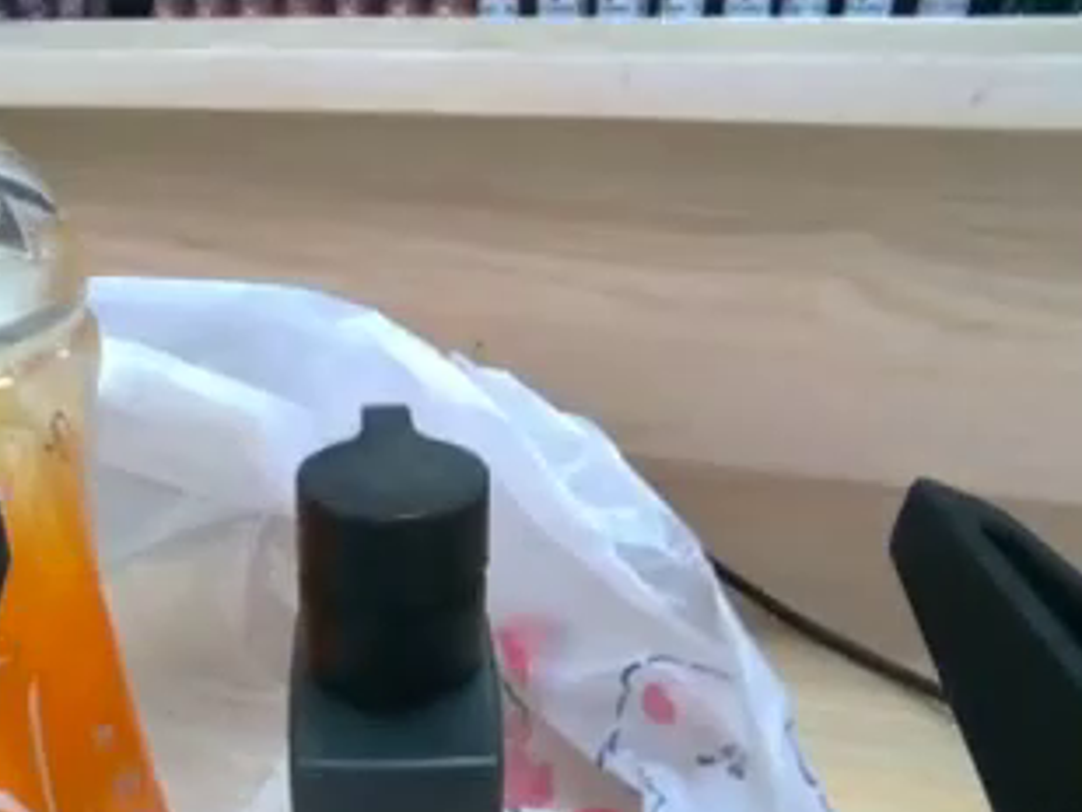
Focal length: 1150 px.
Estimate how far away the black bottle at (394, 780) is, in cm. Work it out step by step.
Actual size ≈ 3.1 cm
Edge pixels: (292, 780), (498, 780)
Size in pixels = 498 − 292 = 206 px
Distance = focal length × actual size / size in pixels = 1150 × 3.1 / 206 = 17.3 cm
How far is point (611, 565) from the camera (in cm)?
29.9
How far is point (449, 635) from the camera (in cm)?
17.7
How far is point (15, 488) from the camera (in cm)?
17.8
